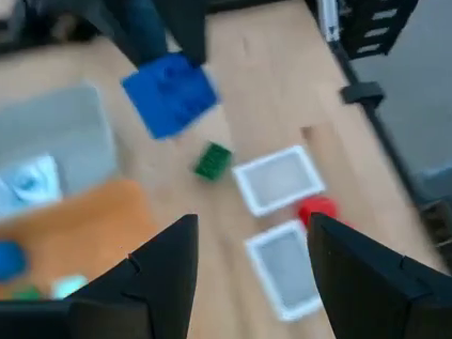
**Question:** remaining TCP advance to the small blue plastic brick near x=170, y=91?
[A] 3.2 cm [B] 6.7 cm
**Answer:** B

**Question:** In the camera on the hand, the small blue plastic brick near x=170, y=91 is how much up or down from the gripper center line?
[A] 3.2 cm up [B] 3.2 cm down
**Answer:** A

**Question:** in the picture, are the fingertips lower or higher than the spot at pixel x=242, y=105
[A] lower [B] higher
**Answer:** A

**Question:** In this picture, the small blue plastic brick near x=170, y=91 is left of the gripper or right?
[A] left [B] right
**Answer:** A

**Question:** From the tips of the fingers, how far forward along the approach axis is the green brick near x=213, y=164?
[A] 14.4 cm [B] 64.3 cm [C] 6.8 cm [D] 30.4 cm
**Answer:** D

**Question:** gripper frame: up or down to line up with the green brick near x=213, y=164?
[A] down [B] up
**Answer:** A

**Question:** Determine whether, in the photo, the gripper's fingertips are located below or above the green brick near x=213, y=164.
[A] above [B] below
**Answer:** B

